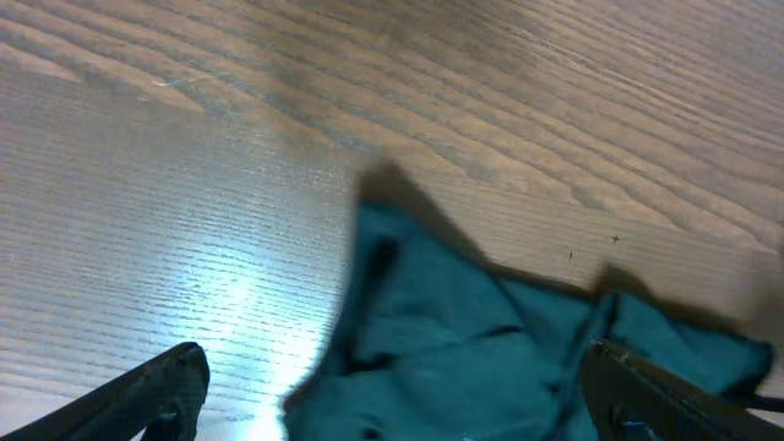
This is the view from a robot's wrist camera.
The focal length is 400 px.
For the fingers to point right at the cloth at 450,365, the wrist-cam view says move down.
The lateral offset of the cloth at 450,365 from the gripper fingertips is 3.9cm to the right.
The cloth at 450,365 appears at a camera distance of 27.1cm.
